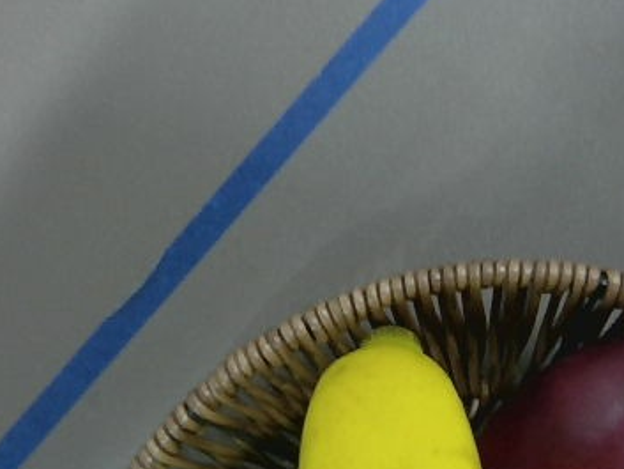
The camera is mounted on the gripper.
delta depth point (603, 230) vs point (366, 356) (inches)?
2.9 in.
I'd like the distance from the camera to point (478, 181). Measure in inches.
9.5 in.
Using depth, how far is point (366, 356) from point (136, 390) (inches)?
4.4 in.
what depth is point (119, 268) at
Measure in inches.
9.9 in.
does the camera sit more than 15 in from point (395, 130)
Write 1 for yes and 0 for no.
0
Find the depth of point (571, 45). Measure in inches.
9.4 in.
